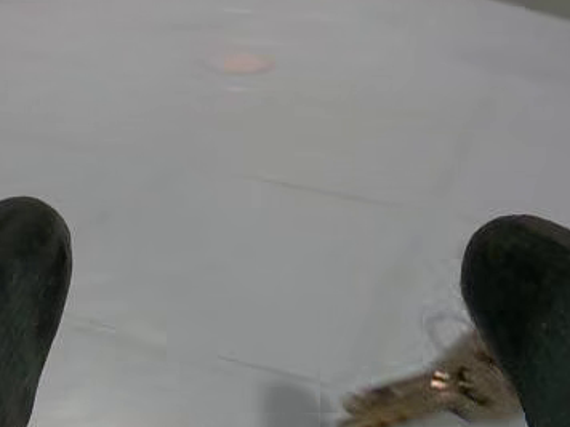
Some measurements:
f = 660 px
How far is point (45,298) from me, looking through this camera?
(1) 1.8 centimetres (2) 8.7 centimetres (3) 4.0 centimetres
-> 2
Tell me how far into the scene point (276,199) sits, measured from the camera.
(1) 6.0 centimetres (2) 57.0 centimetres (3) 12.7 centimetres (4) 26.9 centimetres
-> 4
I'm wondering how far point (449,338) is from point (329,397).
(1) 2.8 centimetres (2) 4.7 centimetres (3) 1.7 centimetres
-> 2
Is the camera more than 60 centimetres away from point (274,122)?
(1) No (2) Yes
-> 1
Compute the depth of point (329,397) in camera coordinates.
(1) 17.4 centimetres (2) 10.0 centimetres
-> 1
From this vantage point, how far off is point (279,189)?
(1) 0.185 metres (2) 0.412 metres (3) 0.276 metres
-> 3
